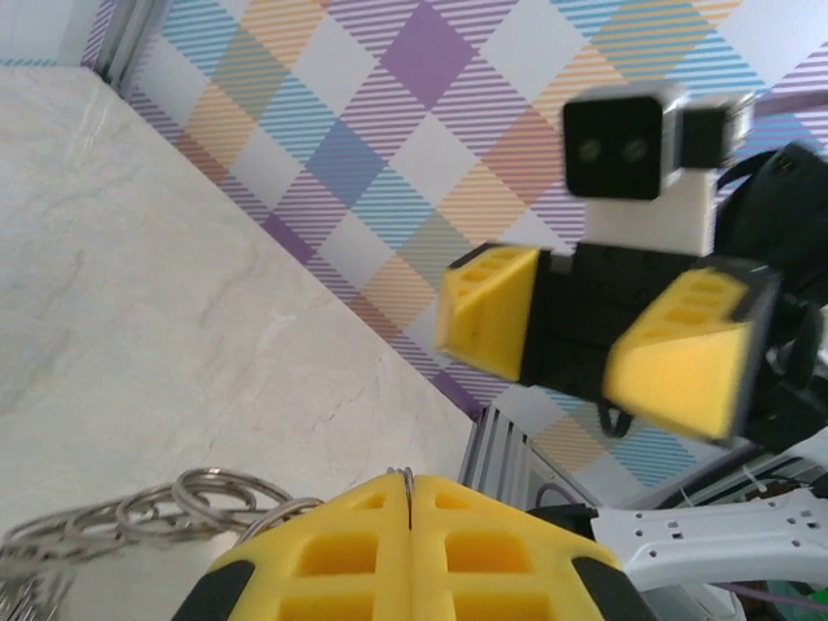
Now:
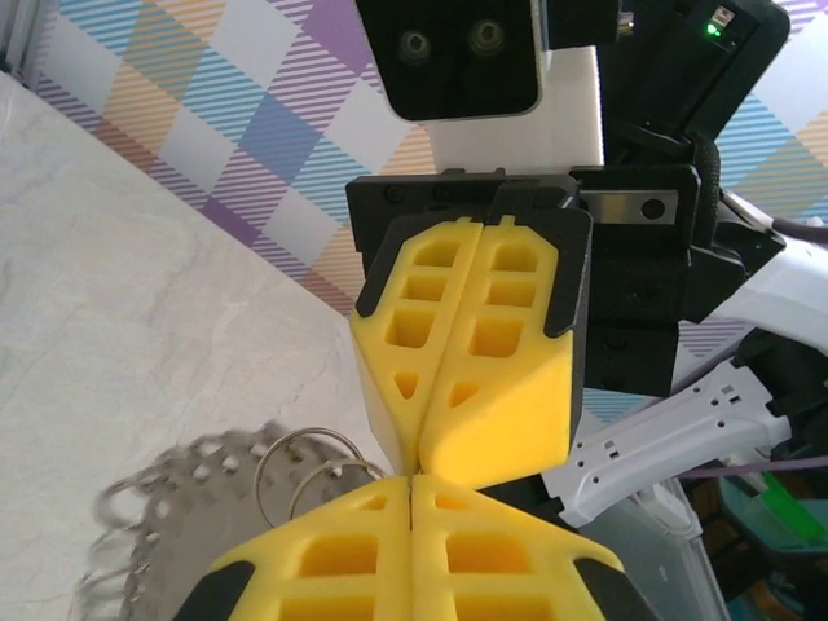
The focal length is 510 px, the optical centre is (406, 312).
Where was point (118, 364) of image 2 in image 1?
[166, 359]
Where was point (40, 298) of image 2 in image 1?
[104, 287]
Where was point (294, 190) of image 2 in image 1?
[353, 214]
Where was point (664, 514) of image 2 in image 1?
[707, 599]
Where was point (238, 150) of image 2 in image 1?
[304, 171]
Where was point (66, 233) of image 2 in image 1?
[136, 230]
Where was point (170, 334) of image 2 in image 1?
[218, 337]
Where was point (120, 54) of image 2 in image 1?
[209, 75]
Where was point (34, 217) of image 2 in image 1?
[110, 213]
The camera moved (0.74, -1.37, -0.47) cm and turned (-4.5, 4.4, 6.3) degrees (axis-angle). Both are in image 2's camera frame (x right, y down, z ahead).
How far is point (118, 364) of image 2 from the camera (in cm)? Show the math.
Match in image 1: (166, 359)
Lens distortion: small
Without the rotation = (166, 359) rotated by (4.5, -4.4, -6.3) degrees = (123, 349)
Shift in y = 349 - 364 = -15 px
Pixels from centre = 349 - 312 = 37 px
Depth = (focal length * move down - pixels from centre * move ahead) / shift = (510 * (-1.37) - 37 * (-0.47)) / (-15) = (-698.7 - (-17.39)) / (-15) = -681.31 / (-15) = 45.4 cm
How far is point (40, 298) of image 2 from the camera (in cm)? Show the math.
Match in image 1: (104, 287)
Lens distortion: small
Without the rotation = (104, 287) rotated by (4.5, -4.4, -6.3) degrees = (44, 282)
Shift in y = 282 - 298 = -16 px
Pixels from centre = 282 - 312 = -30 px
Depth = (focal length * move down - pixels from centre * move ahead) / shift = (510 * (-1.37) - (-30) * (-0.47)) / (-16) = (-698.7 - 14.1) / (-16) = -712.8 / (-16) = 44.5 cm
